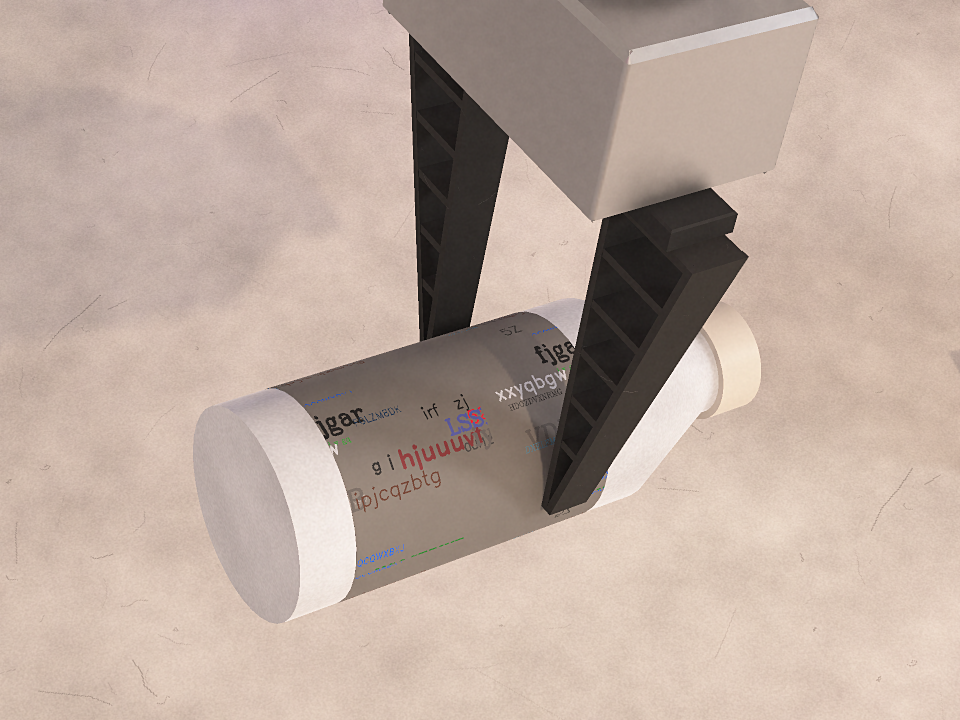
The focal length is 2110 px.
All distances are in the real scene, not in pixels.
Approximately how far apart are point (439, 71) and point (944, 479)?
0.938 feet

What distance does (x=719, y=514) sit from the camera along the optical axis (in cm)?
70.3

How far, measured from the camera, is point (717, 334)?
1.844ft

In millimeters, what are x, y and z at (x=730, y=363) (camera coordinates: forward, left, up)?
(561, -66, -1)

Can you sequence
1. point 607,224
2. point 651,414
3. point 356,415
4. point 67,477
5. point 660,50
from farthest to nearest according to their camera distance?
point 67,477
point 651,414
point 356,415
point 607,224
point 660,50

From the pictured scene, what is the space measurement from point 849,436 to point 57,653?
27.4 cm

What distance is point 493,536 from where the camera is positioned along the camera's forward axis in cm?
52.3

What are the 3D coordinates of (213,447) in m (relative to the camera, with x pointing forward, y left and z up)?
(0.513, 0.065, -0.021)

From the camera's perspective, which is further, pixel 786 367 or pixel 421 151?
pixel 786 367

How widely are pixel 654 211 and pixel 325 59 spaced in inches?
16.18

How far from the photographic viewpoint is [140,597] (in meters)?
0.675

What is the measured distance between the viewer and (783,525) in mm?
701

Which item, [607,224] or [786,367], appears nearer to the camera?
[607,224]

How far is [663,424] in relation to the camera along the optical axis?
539 mm

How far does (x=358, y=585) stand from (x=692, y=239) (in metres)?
0.123

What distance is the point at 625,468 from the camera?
53.6cm

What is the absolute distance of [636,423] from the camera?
1.636 feet

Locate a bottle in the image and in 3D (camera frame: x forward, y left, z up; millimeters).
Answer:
[425, 454], at (502, 13, -22)
